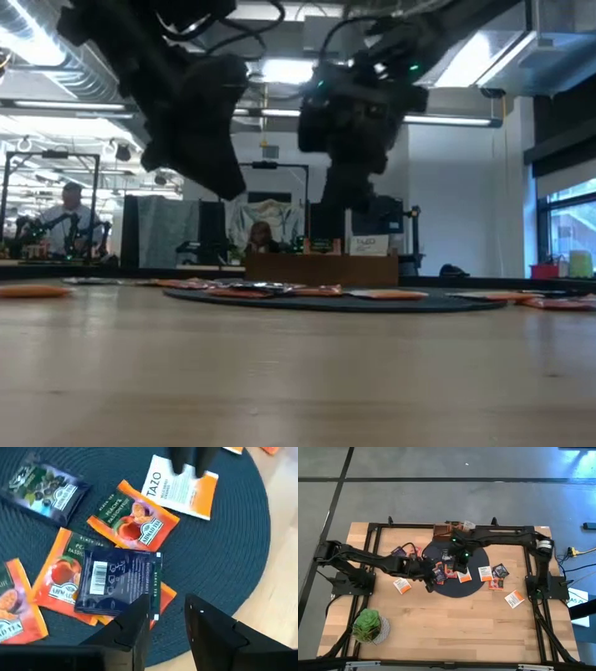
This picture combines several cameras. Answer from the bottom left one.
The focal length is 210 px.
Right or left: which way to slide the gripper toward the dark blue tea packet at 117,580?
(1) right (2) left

2

